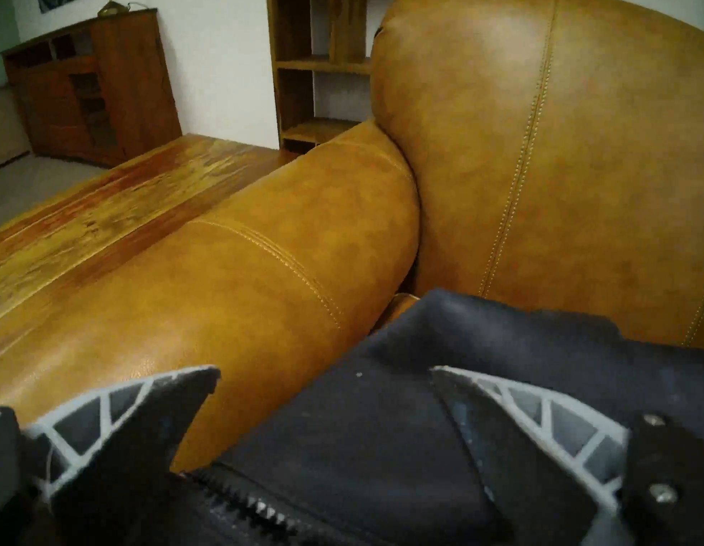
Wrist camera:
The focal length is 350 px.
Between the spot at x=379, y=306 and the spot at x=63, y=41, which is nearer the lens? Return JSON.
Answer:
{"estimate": "spot at x=379, y=306"}
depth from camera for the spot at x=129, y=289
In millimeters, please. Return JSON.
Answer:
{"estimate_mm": 284}
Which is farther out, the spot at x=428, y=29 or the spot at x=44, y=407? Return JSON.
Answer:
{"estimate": "spot at x=428, y=29"}
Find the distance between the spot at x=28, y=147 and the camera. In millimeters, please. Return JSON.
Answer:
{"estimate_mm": 2506}
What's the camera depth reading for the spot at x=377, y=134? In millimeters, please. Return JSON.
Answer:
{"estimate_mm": 611}
